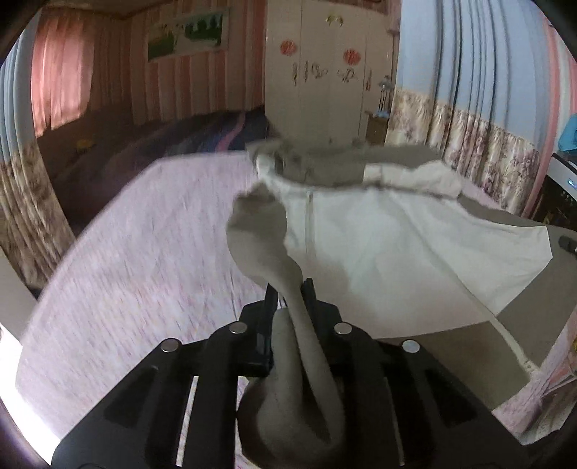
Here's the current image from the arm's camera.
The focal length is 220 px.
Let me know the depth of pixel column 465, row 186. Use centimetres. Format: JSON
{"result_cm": 51.3}
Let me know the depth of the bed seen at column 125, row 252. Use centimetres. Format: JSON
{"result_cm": 26.0}
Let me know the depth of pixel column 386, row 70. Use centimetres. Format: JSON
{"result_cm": 207.3}
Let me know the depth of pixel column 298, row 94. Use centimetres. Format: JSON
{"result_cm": 227.7}
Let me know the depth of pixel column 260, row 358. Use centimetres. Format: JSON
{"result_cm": 7.0}
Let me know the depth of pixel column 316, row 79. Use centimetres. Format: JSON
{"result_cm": 216.9}
